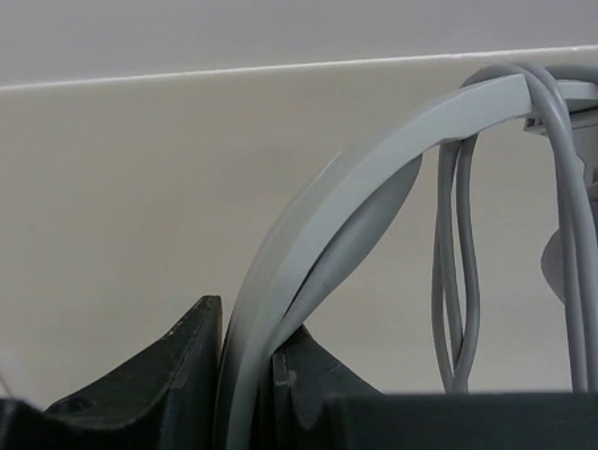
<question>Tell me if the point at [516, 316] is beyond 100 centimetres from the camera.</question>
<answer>No.</answer>
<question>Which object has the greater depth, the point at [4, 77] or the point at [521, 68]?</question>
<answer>The point at [4, 77].</answer>
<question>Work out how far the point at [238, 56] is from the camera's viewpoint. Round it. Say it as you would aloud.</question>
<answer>Forty-two centimetres.</answer>
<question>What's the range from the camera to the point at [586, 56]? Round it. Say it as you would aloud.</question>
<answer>Forty-one centimetres.</answer>
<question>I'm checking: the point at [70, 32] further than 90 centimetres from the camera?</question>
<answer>No.</answer>
